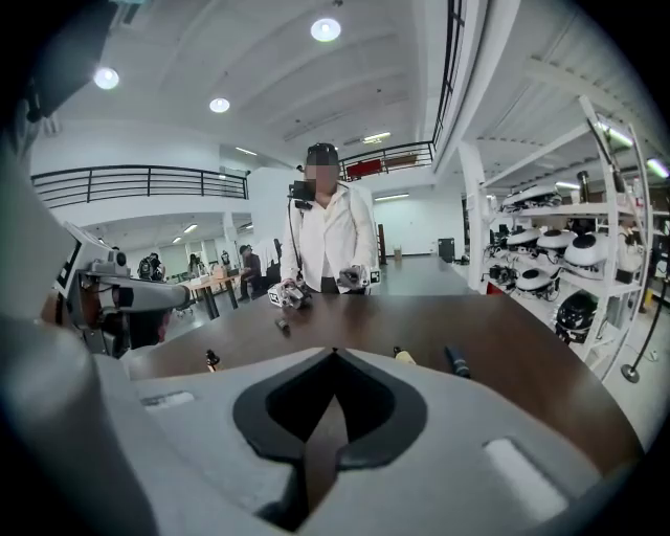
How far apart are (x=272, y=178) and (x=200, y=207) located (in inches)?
82.78

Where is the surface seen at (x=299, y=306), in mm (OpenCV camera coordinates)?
(-151, 152, 634)

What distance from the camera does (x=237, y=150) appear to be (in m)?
4.525

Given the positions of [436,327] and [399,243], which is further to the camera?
[399,243]

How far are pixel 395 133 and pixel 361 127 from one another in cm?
157.0

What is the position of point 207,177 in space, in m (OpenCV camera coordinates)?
(-3.612, -2.587, 3.323)

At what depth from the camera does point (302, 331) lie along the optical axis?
1.526ft

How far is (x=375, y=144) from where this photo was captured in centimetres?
629.2

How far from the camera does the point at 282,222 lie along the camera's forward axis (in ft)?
13.594

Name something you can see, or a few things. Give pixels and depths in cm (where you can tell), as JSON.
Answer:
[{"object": "upright bottle", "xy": [213, 360], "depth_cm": 25.4}, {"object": "dark bottle", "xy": [459, 360], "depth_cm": 24.0}, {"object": "yellowish bottle", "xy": [403, 358]}]

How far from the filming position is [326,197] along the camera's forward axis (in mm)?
764

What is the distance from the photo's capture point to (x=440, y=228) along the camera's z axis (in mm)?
4679

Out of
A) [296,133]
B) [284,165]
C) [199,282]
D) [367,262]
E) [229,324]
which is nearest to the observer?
[229,324]

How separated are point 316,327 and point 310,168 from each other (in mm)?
677

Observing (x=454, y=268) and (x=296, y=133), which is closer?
(x=454, y=268)

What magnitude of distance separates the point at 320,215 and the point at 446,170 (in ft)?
12.670

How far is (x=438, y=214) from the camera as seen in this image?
458.3 cm

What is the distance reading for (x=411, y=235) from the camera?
509.0cm
